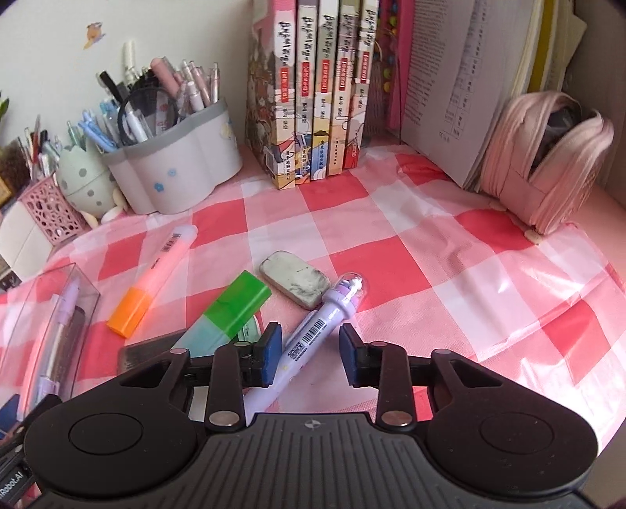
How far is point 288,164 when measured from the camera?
0.261 meters

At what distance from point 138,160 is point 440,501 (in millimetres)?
302

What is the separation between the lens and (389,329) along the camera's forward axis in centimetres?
16.3

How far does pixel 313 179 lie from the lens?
0.923 ft

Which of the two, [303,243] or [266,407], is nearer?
[266,407]

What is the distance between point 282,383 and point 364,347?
58 millimetres

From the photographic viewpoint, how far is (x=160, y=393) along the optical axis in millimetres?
61

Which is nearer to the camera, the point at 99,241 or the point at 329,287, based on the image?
the point at 329,287

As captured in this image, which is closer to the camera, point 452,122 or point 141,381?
point 141,381

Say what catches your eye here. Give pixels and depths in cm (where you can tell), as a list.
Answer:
- orange highlighter (151, 282): 20.3 cm
- clear dome cap (353, 287)
- green-capped marker (231, 313): 16.3 cm
- pink pouch (548, 176): 15.1 cm
- grey eraser (295, 278): 18.8 cm

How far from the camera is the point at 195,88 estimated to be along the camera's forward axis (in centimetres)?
21.7

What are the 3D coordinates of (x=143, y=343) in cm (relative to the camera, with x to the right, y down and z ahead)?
(-11.9, 5.5, 17.6)

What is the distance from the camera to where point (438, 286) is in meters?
0.177

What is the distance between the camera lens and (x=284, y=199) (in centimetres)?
26.6

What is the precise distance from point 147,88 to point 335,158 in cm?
19.5

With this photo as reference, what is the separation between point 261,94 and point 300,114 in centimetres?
5.7

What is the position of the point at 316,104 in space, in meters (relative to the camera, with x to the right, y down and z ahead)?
(0.003, -0.139, 0.228)

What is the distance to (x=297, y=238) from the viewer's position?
229 mm
